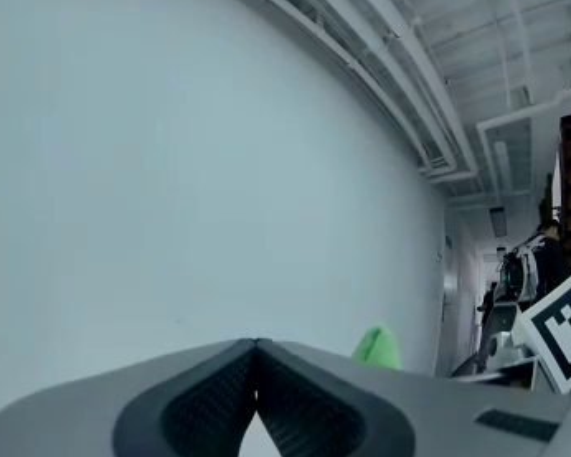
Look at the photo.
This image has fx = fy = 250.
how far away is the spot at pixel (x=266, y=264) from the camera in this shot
937 mm
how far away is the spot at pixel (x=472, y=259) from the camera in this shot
4256 mm
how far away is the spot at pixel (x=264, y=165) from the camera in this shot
987 mm
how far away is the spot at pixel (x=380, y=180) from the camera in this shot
1749 mm
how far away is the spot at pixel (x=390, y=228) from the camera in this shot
1771 mm
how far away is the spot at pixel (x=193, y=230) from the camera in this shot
748 mm
